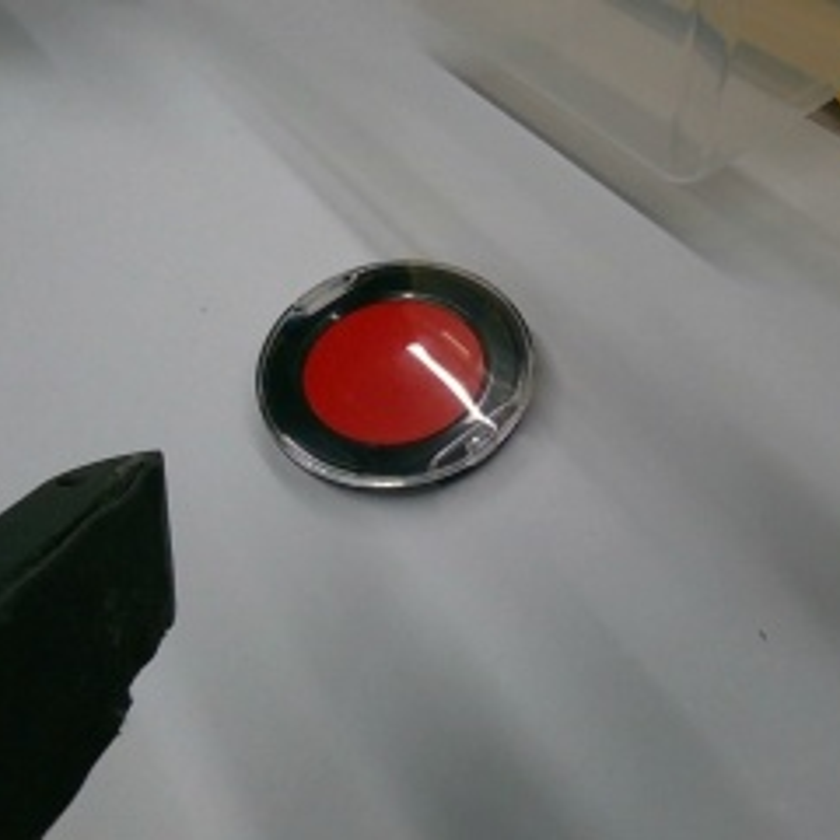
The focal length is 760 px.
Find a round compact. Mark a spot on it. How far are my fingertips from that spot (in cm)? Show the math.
Where the fingertips would meet: pixel (517, 464), depth ~ 11.2 cm
Round compact: pixel (393, 365), depth ~ 17.1 cm
Ahead = object depth - fingertip depth = 17.1 - 11.2 = 5.9 cm
Right of the fingertips ~ -2.3 cm
Down from the fingertips ~ -1.9 cm
Straight-line distance = sqrt(ahead**2 + right**2 + down**2) = sqrt(5.9**2 + (-2.3)**2 + (-1.9)**2) = 6.6 cm
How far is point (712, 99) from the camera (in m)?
0.157
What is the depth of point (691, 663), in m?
0.138
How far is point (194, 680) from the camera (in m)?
0.141
